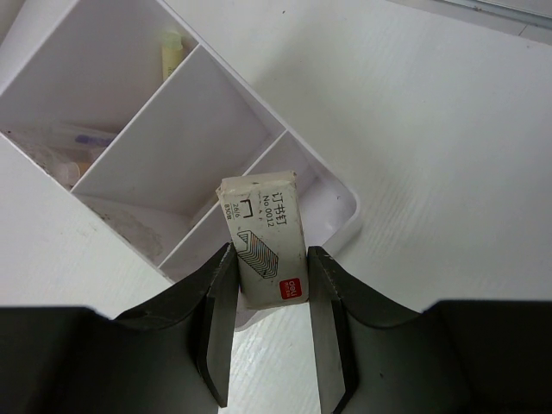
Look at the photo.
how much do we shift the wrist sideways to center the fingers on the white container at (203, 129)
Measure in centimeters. Probably 4.0 centimeters left.
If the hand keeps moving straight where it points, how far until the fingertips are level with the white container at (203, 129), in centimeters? About 7.6 centimeters along the axis.
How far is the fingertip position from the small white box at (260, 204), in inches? 1.2 inches.
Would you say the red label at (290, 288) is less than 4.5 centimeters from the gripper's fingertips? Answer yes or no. Yes.
